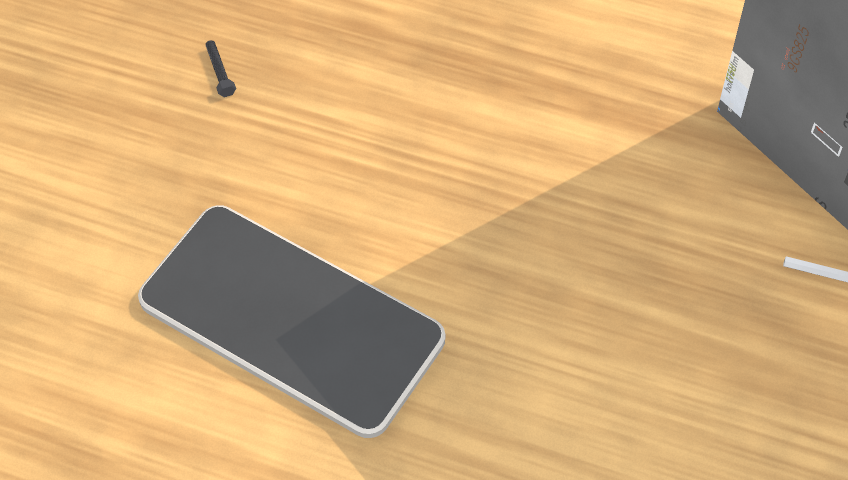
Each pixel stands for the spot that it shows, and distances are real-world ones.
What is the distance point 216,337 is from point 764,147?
0.318 meters

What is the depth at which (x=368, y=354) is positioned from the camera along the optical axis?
30.48 inches

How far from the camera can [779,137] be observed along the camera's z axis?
2.702 ft

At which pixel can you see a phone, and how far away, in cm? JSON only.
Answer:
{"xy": [293, 320], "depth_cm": 78.5}

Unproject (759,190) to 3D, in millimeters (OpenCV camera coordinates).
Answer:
(184, -27, 834)

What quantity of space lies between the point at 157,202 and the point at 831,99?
362 millimetres

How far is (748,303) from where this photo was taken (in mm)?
796

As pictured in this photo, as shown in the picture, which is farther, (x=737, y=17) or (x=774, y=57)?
(x=737, y=17)

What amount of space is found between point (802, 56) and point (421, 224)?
8.57 inches

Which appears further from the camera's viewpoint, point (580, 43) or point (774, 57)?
point (580, 43)

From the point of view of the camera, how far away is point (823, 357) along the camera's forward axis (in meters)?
0.779

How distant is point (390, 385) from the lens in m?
0.765

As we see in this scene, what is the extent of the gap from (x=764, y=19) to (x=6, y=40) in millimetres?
437

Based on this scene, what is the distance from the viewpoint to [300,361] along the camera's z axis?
30.42 inches

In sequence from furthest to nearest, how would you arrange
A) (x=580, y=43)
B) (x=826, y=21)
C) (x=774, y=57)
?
(x=580, y=43) > (x=774, y=57) > (x=826, y=21)

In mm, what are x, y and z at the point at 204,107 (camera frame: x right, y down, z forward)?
(-125, -76, 869)

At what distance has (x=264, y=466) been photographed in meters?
0.752

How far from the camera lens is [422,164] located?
0.846 metres
